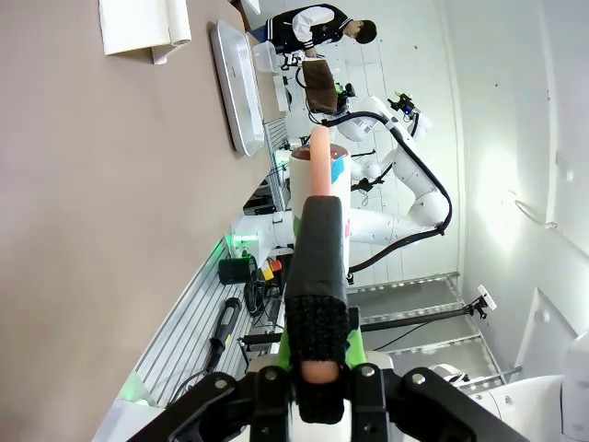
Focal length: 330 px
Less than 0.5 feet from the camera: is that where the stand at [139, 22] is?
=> no
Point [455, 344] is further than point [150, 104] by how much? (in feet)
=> approximately 8.7 feet
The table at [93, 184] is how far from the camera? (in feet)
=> approximately 1.0 feet
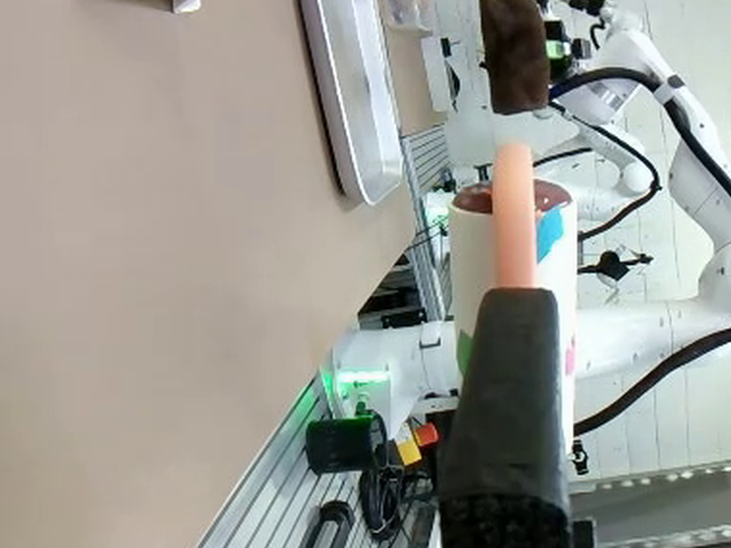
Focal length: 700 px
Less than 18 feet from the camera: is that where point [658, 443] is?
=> yes
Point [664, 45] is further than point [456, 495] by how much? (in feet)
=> approximately 10.7 feet
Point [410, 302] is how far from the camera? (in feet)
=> approximately 7.6 feet
